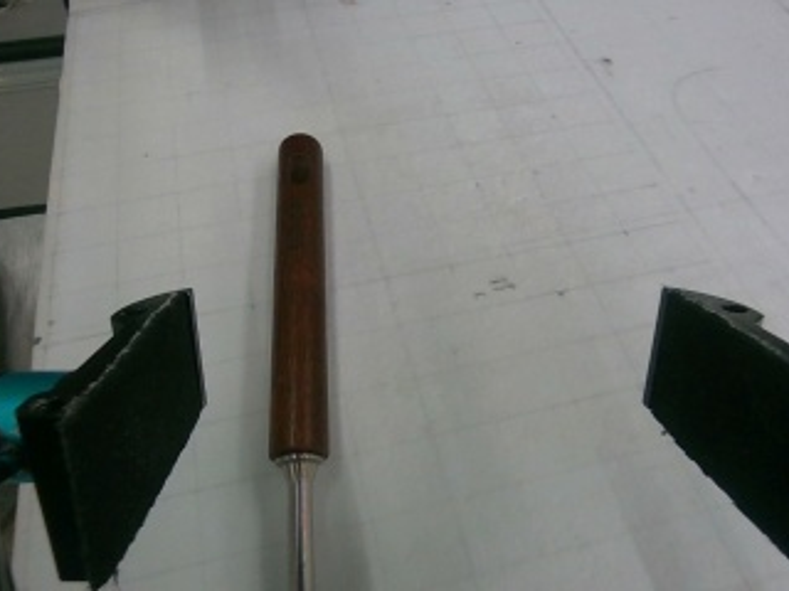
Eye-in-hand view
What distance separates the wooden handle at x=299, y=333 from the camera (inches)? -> 6.6 inches
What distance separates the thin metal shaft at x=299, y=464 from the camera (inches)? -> 5.8 inches
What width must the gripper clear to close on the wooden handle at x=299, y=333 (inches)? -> 0.6 inches
